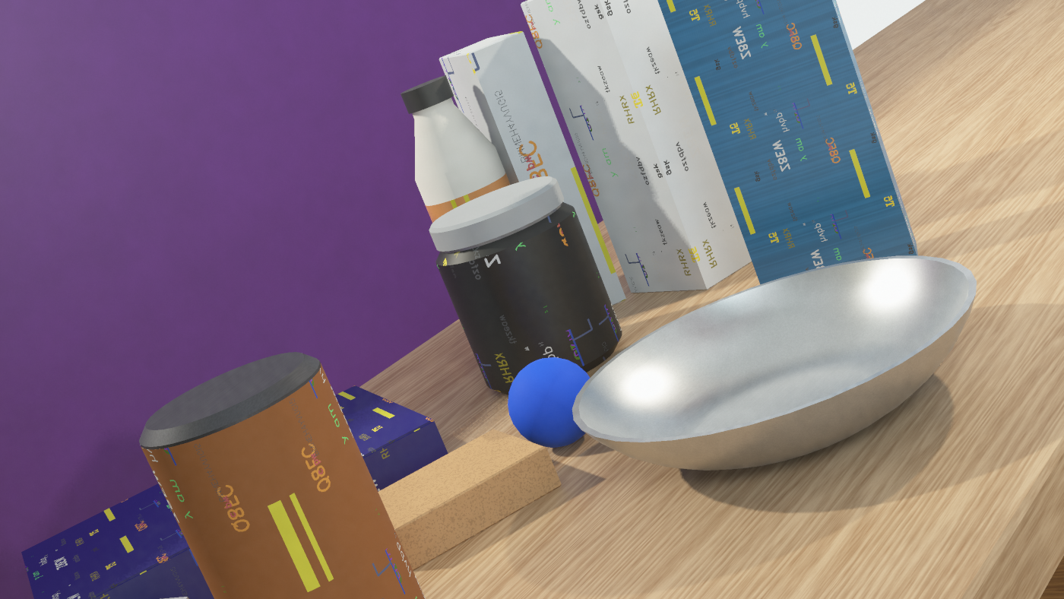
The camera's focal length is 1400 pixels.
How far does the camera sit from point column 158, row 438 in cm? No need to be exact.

46 cm

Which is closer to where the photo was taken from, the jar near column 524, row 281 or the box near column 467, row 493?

the box

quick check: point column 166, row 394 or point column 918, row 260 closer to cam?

point column 918, row 260

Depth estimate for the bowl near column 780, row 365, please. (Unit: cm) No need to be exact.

64 cm

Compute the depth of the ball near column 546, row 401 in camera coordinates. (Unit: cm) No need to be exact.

65 cm

